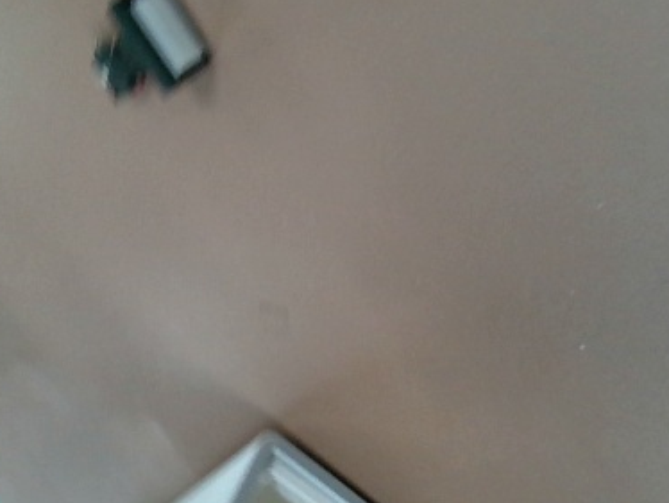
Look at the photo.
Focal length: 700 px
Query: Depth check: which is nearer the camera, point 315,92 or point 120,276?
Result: point 315,92
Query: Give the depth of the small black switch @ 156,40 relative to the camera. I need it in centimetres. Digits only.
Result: 33.9
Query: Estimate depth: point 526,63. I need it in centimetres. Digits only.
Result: 31.8
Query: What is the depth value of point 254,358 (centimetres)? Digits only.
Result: 47.8
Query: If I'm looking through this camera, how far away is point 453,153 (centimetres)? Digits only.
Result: 35.1
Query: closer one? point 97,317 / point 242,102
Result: point 242,102
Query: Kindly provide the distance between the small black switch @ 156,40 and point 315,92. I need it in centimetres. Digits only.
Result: 8.2
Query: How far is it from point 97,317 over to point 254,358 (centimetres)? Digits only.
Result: 13.2
